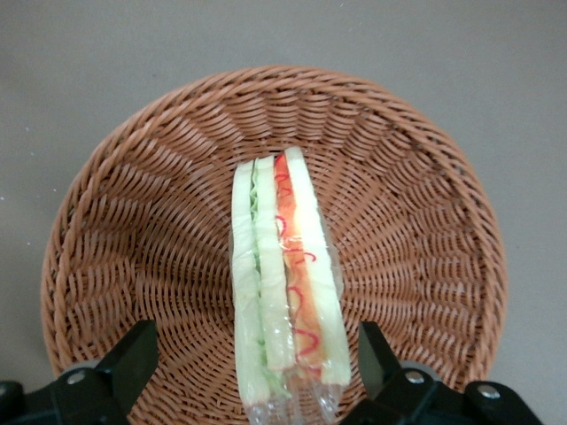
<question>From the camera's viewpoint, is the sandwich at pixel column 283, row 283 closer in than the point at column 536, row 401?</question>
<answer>Yes</answer>
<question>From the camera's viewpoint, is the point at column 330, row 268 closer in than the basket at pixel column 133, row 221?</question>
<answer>Yes</answer>
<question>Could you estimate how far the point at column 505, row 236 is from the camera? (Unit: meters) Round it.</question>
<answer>Estimated at 0.29 m.</answer>
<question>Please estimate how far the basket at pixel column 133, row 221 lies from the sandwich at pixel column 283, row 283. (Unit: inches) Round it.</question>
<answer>I get 5 in.</answer>
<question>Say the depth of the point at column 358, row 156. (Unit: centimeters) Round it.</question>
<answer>Somewhere near 25 cm.</answer>
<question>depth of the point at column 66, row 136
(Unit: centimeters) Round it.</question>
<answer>I'd say 24 cm.</answer>
